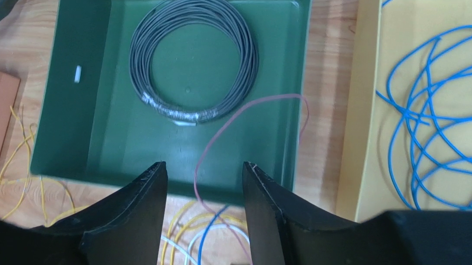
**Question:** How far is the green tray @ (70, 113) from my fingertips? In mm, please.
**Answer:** About 157 mm from the green tray @ (70, 113).

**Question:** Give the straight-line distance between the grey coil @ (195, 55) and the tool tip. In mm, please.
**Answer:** approx 148 mm

